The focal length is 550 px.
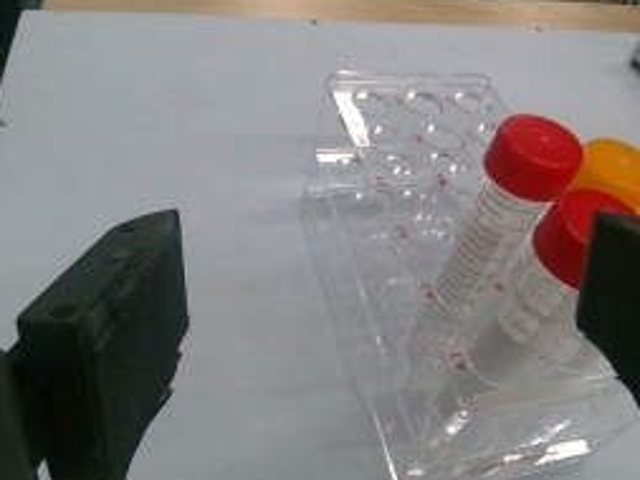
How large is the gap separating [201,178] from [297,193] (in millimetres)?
50

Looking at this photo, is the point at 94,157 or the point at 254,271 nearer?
the point at 254,271

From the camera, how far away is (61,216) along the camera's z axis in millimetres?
253

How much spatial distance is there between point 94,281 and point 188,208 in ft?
0.659

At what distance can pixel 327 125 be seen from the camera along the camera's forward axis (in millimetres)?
252

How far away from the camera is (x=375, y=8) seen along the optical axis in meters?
0.485

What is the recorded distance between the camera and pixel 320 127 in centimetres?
25.6

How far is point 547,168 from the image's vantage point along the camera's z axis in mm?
122

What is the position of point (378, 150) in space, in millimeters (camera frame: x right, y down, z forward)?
(22, -34, 209)

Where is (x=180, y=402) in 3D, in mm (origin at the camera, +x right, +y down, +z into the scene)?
(-51, 60, 203)

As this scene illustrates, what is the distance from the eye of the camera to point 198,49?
14.25 inches

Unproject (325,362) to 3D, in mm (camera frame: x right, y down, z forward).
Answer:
(2, 50, 223)

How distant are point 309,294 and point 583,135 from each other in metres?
0.238

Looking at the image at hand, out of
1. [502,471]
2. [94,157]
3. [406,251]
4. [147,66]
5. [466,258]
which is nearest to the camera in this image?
[466,258]

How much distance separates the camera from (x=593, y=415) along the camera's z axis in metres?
0.172

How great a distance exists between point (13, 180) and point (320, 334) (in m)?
0.165

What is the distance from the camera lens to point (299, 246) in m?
0.263

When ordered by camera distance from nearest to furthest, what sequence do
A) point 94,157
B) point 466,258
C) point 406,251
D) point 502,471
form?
point 466,258 → point 406,251 → point 502,471 → point 94,157

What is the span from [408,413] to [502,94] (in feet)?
0.919

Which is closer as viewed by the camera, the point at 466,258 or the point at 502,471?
the point at 466,258

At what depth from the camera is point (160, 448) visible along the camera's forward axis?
0.626 ft

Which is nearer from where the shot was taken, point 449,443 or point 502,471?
point 449,443

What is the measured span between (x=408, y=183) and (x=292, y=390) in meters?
0.091
